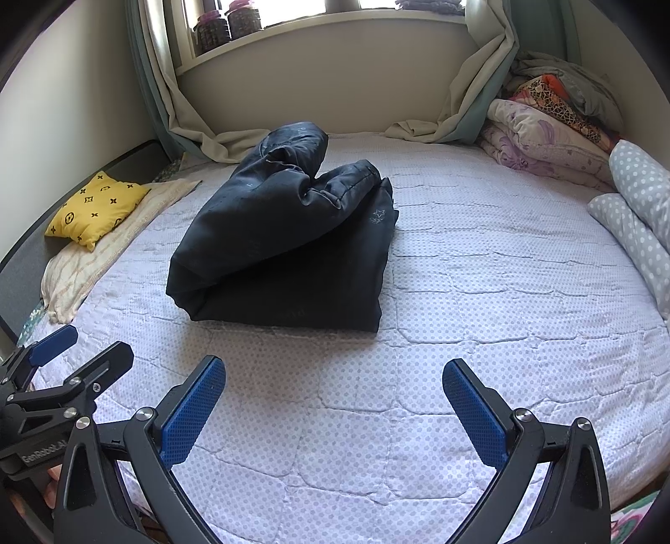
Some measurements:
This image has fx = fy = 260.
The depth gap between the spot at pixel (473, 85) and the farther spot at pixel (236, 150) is 332 millimetres.
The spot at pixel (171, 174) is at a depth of 999 millimetres.
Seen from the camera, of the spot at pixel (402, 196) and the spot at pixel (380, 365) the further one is the spot at pixel (402, 196).
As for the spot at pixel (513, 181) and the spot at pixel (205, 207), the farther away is the spot at pixel (513, 181).
